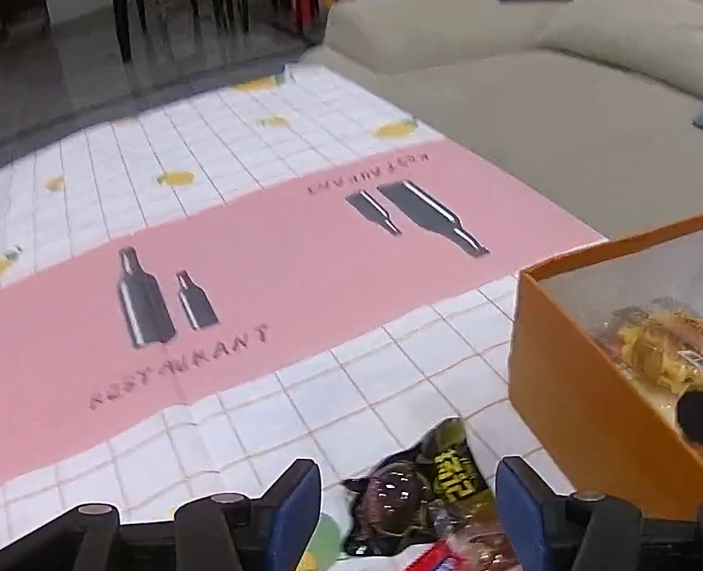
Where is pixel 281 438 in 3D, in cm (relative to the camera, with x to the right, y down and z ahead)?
(-5.1, 10.8, 42.0)

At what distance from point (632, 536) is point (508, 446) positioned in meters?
0.33

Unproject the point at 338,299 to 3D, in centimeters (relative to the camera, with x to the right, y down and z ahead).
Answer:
(-1.2, 1.2, 53.8)

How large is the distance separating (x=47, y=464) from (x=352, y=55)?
1.01 metres

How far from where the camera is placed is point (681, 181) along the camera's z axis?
2.134 ft

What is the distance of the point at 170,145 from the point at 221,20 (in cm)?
306.5

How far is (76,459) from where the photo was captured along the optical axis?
1.374 ft

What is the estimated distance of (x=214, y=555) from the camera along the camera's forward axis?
8.1 centimetres

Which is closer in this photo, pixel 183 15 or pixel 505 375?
pixel 505 375

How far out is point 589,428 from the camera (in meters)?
0.33

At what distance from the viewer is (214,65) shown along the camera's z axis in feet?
8.94

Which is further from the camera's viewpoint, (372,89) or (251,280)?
(372,89)

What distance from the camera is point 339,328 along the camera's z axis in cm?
50.9

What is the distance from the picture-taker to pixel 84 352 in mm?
513

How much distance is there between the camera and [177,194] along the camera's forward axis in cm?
73.3

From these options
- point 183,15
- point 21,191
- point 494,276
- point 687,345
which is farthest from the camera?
point 183,15

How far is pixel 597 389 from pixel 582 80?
774mm
